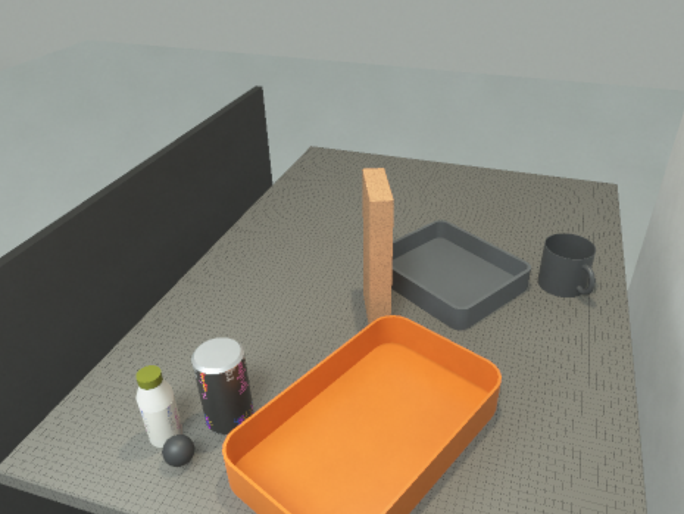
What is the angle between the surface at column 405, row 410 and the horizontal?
0°.
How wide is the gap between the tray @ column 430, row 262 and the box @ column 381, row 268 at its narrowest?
0.9 inches.
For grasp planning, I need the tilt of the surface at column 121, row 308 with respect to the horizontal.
90°.
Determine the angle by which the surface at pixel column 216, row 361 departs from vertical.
88°.
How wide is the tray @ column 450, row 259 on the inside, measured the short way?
7.3 inches.
